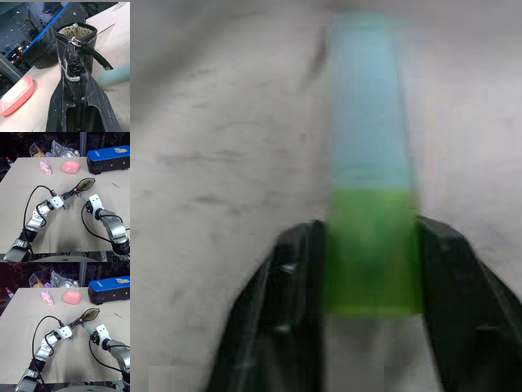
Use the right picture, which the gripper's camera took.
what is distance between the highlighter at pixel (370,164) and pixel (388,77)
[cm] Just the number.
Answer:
4.2
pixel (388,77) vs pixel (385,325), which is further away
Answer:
pixel (388,77)
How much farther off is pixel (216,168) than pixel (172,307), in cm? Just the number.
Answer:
2.1
